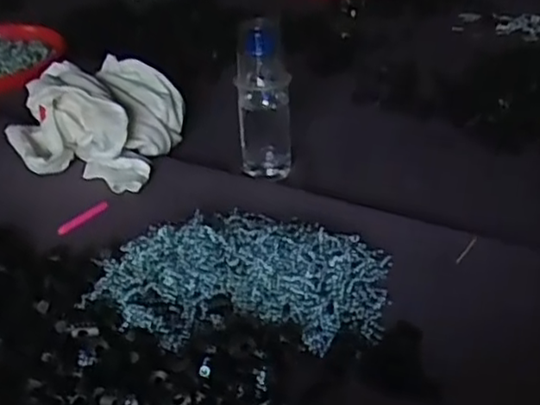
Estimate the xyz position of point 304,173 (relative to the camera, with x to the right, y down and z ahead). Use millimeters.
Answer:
(45, -38, 886)

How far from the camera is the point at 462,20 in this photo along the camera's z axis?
125.6cm

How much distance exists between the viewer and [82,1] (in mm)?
1334

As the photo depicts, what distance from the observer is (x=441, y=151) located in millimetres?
876

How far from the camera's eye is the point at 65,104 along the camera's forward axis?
0.821 meters

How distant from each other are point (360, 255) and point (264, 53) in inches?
9.45

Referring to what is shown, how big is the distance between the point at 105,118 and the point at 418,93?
477 mm

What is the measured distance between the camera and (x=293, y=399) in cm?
51.6

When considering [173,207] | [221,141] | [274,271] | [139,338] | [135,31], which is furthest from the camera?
[135,31]

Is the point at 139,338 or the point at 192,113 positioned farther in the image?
the point at 192,113

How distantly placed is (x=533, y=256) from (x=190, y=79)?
629 millimetres

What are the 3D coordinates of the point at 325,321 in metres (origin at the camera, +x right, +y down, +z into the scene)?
(0.048, 0.102, 0.589)

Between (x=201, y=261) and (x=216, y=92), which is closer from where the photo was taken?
(x=201, y=261)

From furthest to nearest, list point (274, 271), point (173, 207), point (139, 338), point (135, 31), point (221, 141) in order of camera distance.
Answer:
point (135, 31) → point (221, 141) → point (173, 207) → point (274, 271) → point (139, 338)

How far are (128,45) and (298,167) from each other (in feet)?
1.653

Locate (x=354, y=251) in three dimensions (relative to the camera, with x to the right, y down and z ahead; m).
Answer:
(0.083, 0.048, 0.668)

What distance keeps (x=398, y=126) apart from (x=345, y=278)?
37.0 centimetres

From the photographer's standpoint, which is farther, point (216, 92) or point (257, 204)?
point (216, 92)

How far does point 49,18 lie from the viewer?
136.2 cm

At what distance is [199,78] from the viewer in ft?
3.588

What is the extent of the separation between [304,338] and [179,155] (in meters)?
0.396

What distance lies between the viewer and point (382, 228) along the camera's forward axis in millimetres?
707

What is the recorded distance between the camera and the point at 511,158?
86.0 cm
